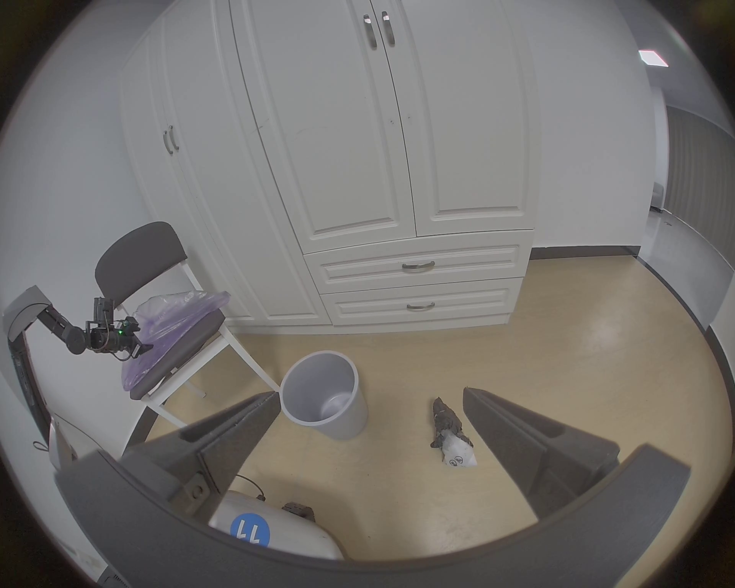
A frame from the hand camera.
closest to lens, the point at (525, 249) or the point at (369, 123): point at (369, 123)
real distance the point at (462, 165) to the point at (252, 286) (centimetres): 92.7
depth reading for the point at (317, 327) (centimetres): 94.8
camera range to the point at (252, 286) (centimetres): 83.2
the point at (197, 265) depth (from camera) (centimetres): 79.6
the point at (462, 165) depth from viewpoint (centimetres): 44.8
the point at (301, 163) observed depth (centimetres): 49.7
distance the point at (301, 163) to the point at (317, 327) (centimetres): 70.7
